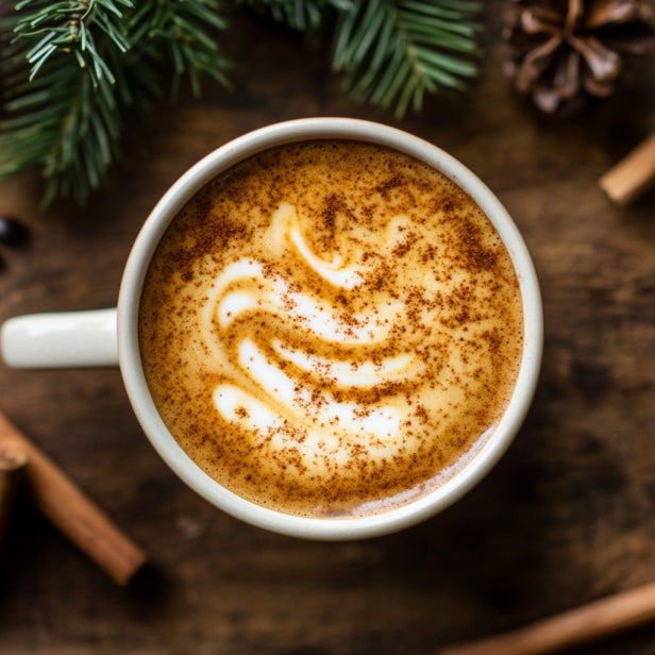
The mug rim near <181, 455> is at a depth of 0.243 meters.
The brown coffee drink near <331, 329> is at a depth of 0.245 meters.
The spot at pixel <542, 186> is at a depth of 0.283 meters.
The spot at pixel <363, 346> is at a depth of 0.245 meters.
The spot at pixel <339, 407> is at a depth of 0.245 meters.
